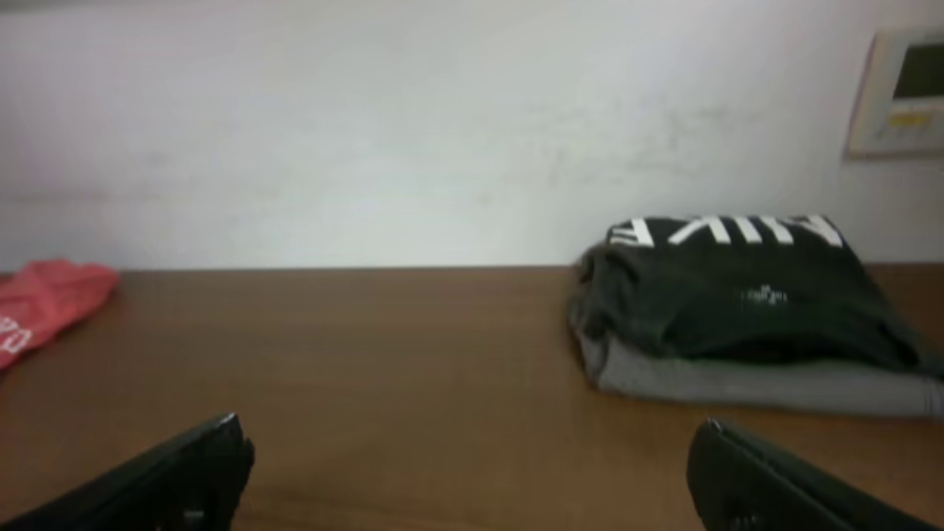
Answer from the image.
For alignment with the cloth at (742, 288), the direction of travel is right.
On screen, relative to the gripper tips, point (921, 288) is higher.
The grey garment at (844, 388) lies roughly 39.9 centimetres from the fingertips.
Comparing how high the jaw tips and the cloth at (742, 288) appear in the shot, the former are lower.
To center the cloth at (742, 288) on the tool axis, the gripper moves 24.0 centimetres right and 12.2 centimetres down.
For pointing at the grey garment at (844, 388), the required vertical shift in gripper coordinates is down.
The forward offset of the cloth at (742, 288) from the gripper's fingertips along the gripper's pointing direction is 30.2 centimetres.
